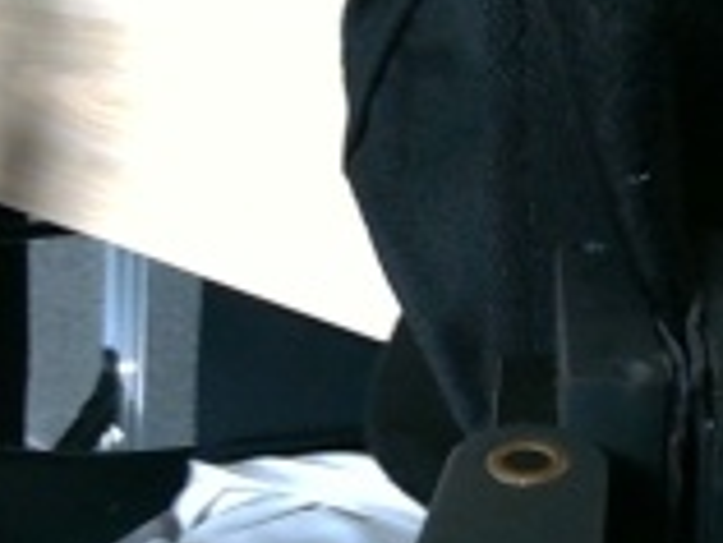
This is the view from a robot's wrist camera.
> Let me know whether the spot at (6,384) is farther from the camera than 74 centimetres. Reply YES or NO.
YES.
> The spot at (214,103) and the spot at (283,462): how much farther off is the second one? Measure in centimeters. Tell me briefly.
About 12.0 centimetres.
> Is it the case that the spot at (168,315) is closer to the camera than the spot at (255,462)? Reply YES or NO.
NO.
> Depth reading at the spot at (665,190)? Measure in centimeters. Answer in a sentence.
It's about 9.2 centimetres away.
